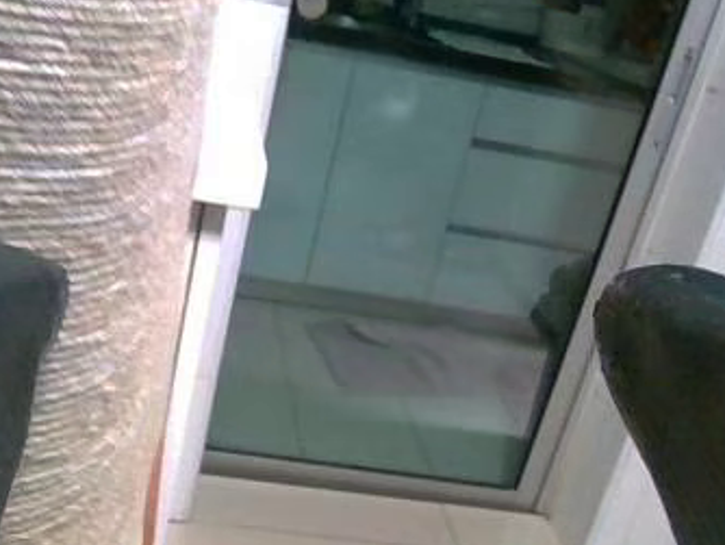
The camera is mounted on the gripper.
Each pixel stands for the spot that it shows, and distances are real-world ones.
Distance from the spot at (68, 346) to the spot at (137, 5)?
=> about 4.5 centimeters
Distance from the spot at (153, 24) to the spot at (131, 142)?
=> about 1.5 centimeters
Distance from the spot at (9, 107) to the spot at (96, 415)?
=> about 4.7 centimeters
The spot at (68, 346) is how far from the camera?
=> about 11.3 centimeters
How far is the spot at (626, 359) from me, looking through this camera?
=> about 10.2 centimeters
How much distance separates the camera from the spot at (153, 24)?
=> about 10.5 centimeters
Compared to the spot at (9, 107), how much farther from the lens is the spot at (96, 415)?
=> about 2.6 centimeters
